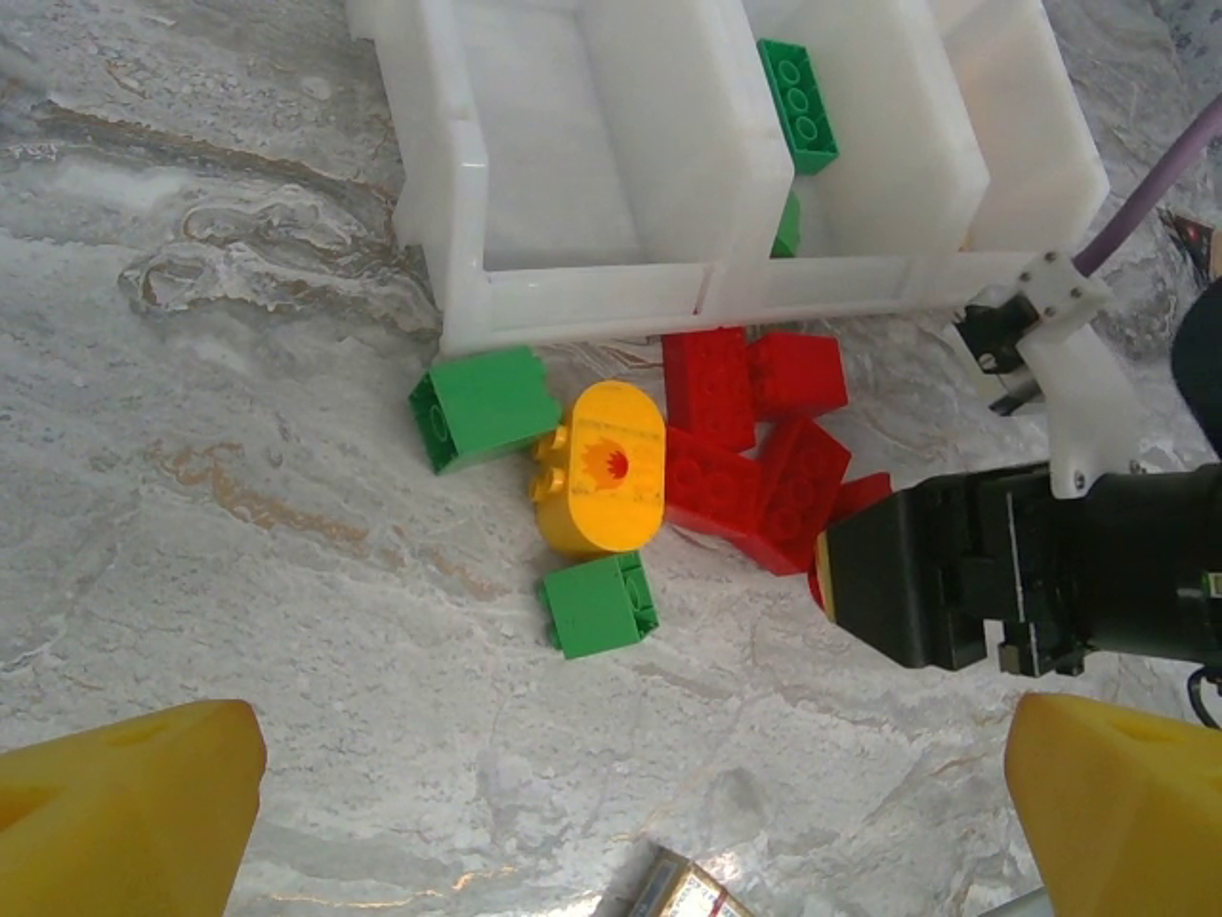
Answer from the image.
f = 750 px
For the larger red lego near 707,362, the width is 3.6 centimetres.
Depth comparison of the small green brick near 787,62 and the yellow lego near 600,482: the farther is the small green brick.
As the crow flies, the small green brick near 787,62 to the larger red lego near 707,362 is 18.0 centimetres.
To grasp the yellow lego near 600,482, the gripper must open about 4.5 centimetres.
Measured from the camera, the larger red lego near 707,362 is 31.6 centimetres away.
